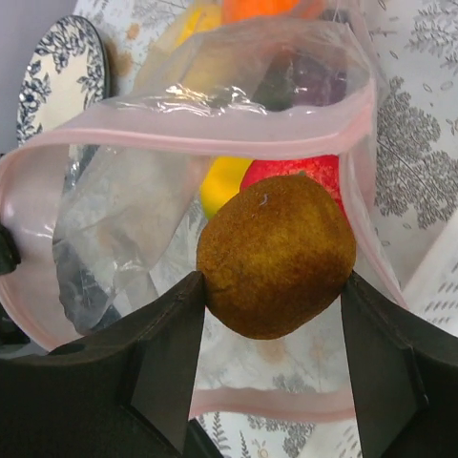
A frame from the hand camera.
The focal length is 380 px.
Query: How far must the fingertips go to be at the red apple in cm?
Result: 5.9 cm
